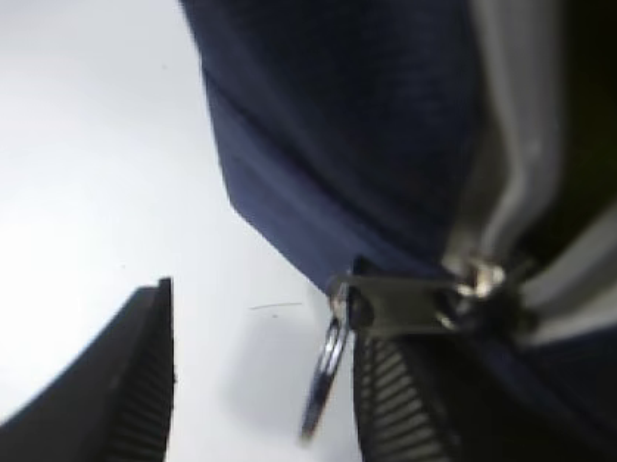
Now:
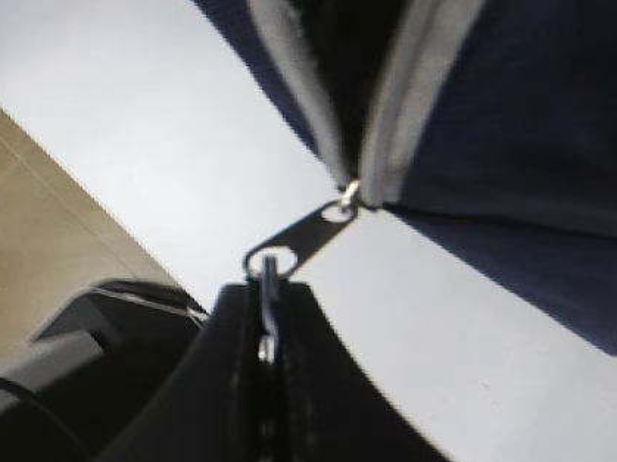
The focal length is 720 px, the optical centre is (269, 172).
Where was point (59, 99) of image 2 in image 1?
out of view
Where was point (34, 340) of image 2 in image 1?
out of view
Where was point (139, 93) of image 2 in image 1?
[44, 159]
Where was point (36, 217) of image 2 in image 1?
out of view
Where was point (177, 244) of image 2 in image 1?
[26, 369]
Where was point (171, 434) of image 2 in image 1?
on the gripper
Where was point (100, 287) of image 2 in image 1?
out of view
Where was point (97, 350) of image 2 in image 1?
out of view
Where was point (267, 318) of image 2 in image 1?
on the gripper
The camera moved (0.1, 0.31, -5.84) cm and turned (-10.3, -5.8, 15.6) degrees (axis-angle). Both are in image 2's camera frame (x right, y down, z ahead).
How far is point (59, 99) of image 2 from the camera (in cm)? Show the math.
In image 1: out of view, so can't triangulate
Estimated depth ~ 28.6 cm
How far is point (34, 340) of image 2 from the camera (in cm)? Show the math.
In image 1: out of view, so can't triangulate
Estimated depth ~ 89.7 cm
